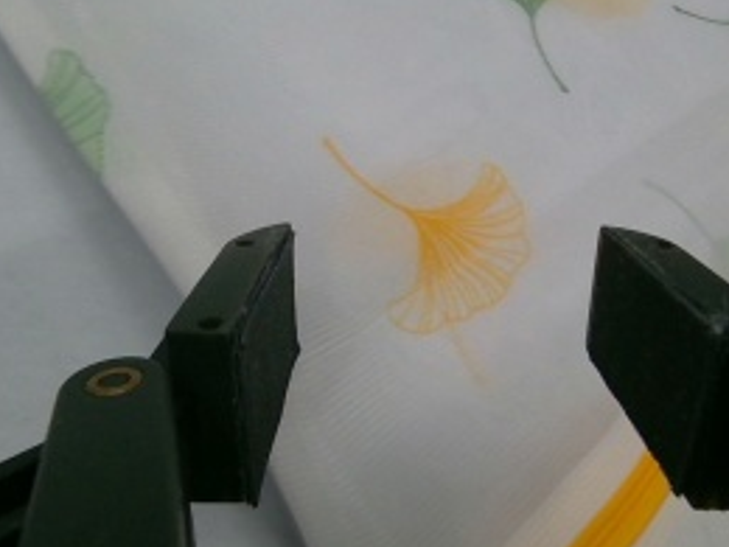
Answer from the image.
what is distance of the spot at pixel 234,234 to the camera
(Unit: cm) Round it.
15 cm
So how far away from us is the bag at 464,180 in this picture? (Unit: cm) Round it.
17 cm
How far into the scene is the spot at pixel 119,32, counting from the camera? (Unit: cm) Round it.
16 cm
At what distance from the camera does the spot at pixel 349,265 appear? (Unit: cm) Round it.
16 cm
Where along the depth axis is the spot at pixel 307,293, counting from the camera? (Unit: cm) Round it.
15 cm
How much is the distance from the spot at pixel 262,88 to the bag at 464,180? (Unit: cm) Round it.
6 cm
